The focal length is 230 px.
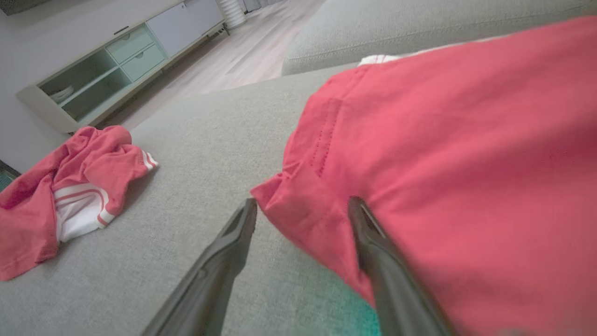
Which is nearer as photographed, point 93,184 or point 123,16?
point 93,184

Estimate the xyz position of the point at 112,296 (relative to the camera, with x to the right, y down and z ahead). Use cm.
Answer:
(-13.6, 8.0, 16.3)

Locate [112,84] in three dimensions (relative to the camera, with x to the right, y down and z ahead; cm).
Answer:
(-152.3, -83.7, 182.5)

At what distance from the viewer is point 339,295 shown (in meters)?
0.108

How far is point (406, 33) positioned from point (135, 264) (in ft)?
1.611

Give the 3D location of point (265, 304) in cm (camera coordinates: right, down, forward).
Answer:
(-1.7, 6.1, 11.8)

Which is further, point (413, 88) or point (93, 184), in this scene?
point (93, 184)

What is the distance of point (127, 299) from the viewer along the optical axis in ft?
0.513

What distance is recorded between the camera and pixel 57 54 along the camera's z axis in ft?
5.288

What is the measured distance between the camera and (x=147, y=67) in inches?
75.25

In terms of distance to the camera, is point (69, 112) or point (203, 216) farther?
point (69, 112)

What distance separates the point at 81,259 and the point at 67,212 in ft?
0.229

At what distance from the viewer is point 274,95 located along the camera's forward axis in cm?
28.6

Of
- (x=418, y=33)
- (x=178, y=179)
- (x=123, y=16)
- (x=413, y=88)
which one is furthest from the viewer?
(x=123, y=16)

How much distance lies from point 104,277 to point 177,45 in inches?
101.10

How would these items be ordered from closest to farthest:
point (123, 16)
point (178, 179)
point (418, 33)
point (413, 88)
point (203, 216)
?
point (413, 88) → point (203, 216) → point (178, 179) → point (418, 33) → point (123, 16)

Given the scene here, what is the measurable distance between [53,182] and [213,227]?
234mm

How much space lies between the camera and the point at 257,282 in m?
0.127

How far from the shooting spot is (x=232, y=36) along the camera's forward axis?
102.94 inches

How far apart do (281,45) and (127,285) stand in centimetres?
193.0

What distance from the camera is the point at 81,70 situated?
1.638 metres

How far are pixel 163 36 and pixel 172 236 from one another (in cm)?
251.4

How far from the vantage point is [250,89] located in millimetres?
341
